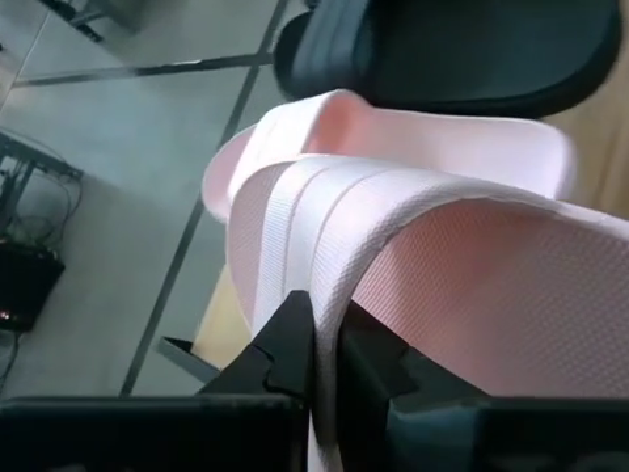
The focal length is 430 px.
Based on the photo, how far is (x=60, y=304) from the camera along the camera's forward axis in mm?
2402

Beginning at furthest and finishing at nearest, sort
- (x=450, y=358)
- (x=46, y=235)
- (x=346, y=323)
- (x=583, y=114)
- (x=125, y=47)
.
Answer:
(x=125, y=47) > (x=46, y=235) > (x=583, y=114) > (x=450, y=358) > (x=346, y=323)

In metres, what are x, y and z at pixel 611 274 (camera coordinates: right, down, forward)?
(0.079, 0.010, 0.117)

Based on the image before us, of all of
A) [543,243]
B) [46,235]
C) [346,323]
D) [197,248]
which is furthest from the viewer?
[46,235]

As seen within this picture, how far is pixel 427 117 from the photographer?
0.863ft

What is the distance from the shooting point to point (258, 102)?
2.011 metres

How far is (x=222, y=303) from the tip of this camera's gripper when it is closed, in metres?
0.416

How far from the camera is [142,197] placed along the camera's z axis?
2300 millimetres

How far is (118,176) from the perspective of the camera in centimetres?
252.5

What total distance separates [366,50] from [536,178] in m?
0.136

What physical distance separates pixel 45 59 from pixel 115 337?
11.143 ft

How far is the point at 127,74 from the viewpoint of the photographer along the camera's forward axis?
9.625 feet

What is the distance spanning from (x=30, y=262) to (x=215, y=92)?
4.907 feet

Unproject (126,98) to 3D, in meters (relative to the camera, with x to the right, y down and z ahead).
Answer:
(-1.284, -0.934, 2.811)

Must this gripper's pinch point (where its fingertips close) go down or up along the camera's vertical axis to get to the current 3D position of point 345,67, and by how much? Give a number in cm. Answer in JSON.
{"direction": "up", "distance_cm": 12.8}

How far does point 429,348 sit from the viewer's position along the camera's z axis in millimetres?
147

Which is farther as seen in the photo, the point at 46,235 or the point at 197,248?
the point at 46,235

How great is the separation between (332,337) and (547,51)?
0.225 meters

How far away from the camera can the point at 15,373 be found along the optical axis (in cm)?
244.0

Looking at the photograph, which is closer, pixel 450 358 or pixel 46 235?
pixel 450 358

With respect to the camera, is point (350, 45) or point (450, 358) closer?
point (450, 358)

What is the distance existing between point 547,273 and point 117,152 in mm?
2879

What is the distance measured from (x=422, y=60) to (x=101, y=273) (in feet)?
7.812

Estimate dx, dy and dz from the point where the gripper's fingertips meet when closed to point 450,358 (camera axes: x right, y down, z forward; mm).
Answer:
(43, 22, 37)

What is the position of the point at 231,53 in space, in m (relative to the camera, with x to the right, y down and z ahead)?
(-0.453, -0.990, 2.276)

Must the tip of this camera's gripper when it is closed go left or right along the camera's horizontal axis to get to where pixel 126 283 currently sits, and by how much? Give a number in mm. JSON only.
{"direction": "left", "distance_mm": 971}

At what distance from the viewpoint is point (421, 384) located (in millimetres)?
62
